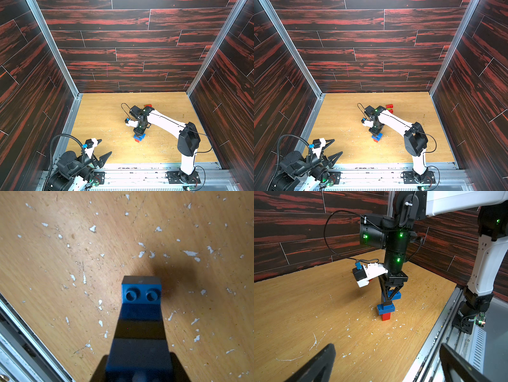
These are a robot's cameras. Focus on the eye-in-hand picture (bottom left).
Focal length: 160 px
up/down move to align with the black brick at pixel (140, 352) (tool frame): Up: 1.6 centimeters
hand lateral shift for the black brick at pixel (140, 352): Right: 0.3 centimeters
